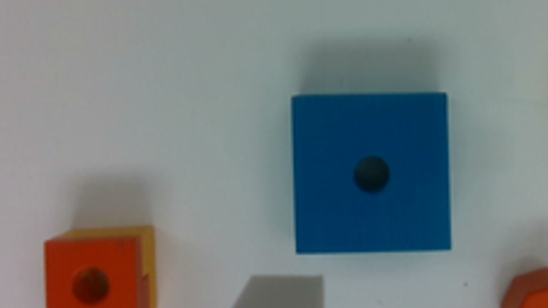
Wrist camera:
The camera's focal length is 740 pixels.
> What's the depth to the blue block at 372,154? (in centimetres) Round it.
I'd say 33 centimetres.
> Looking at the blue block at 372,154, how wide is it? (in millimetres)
It's about 68 millimetres across.
